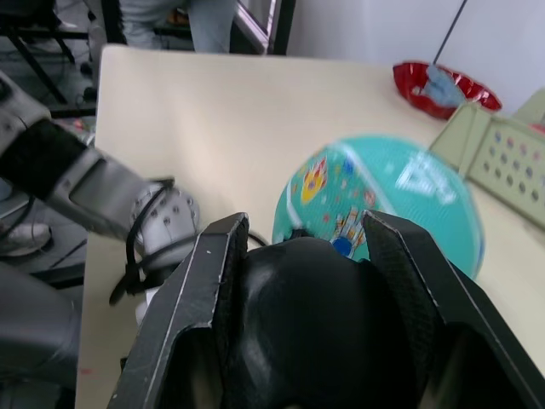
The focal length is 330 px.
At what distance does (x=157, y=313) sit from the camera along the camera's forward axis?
61 millimetres

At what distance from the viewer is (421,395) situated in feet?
0.204

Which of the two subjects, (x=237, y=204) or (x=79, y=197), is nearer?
(x=79, y=197)

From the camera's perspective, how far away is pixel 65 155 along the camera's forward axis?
0.837 ft

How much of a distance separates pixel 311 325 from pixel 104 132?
48.8cm

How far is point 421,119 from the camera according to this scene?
651 millimetres

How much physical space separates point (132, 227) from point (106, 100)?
36.0 centimetres

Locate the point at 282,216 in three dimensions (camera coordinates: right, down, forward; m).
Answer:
(0.009, 0.012, 0.262)

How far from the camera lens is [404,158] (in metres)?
0.237

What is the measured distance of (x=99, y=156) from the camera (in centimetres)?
27.2

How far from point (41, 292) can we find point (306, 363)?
0.472 metres

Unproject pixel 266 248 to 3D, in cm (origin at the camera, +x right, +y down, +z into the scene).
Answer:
(-0.1, 1.2, 8.3)

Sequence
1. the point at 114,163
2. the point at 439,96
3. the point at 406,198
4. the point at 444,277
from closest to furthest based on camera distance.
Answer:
the point at 444,277 → the point at 406,198 → the point at 114,163 → the point at 439,96

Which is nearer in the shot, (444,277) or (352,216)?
(444,277)

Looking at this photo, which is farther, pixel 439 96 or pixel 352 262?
pixel 439 96

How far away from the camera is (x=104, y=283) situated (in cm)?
30.3

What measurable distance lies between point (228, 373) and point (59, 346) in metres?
0.453

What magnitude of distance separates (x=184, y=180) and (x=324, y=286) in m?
0.372

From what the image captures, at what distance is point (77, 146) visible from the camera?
0.264 m

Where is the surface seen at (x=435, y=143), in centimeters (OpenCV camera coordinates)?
(27.2, -9.5, 53.8)

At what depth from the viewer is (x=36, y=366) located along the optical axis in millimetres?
405

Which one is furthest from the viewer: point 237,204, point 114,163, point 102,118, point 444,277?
point 102,118
